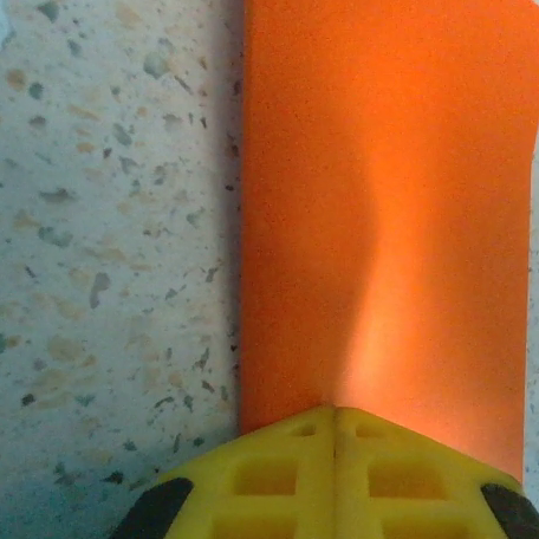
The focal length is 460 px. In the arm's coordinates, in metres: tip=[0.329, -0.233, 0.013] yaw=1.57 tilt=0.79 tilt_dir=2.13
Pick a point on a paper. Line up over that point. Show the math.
Paper: at (388, 206)
Where the gripper would land: (326, 428)
Offset right in the image ≈ 0.017 m
Offset up in the image ≈ 0.046 m
Image right, in the arm's axes = (cos(yaw), sin(yaw)) = (cos(1.57), sin(1.57)) = (0.001, 1.000)
Image up, in the arm's axes = (-sin(yaw), cos(yaw)) = (-1.000, 0.001)
Move = offset right × image right + offset up × image up = 0.017 × (0.001, 1.000) + 0.046 × (-1.000, 0.001) = (-0.046, 0.017) m
Target = tip + move = (0.329, -0.233) + (-0.046, 0.017) = (0.283, -0.216) m
Length of the move = √((-0.046)² + 0.017²) = 0.049 m
Lined up to begin with (within 0.02 m)? 0.049 ≥ 0.02, so no
